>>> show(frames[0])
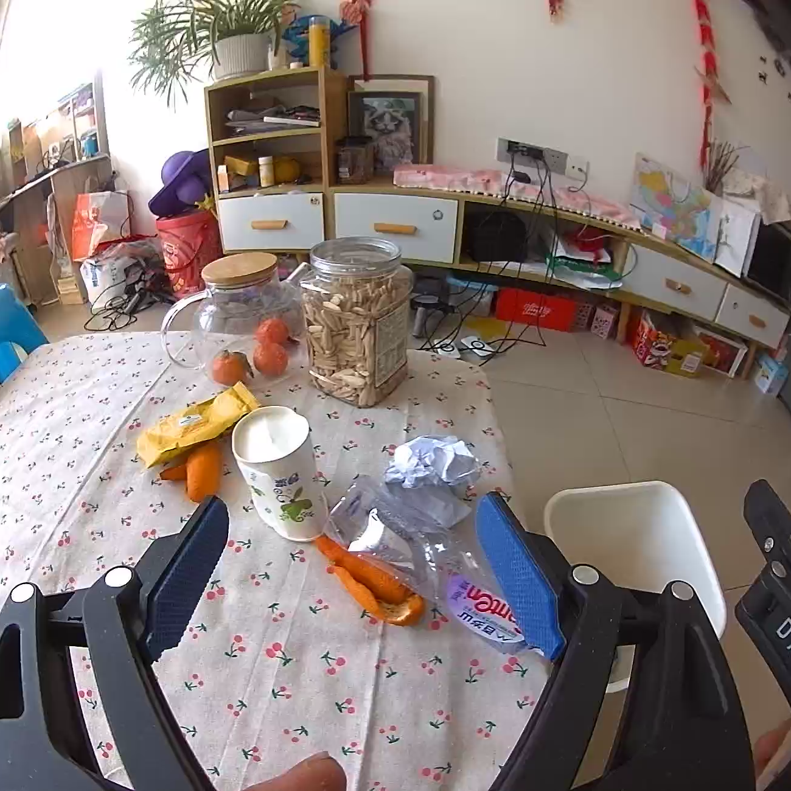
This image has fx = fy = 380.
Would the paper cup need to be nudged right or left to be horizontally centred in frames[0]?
Right
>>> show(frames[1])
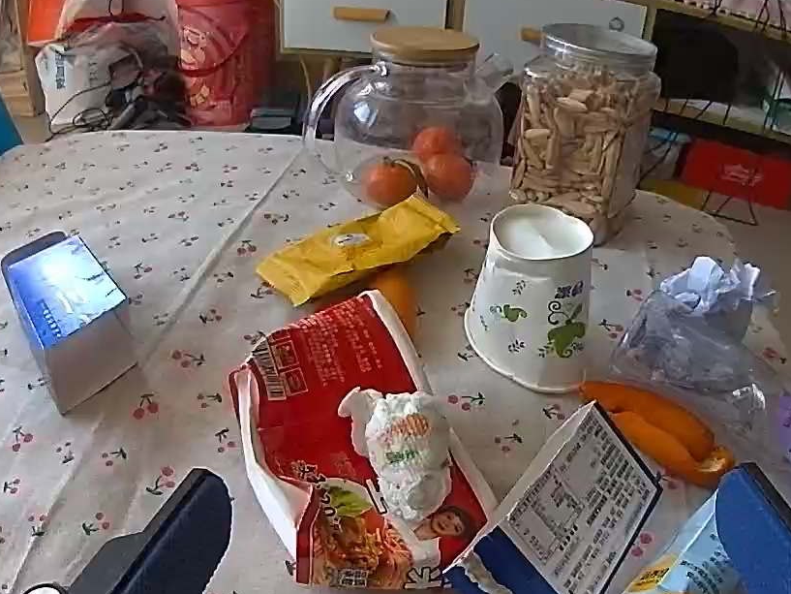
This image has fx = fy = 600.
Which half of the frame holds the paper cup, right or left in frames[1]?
Right
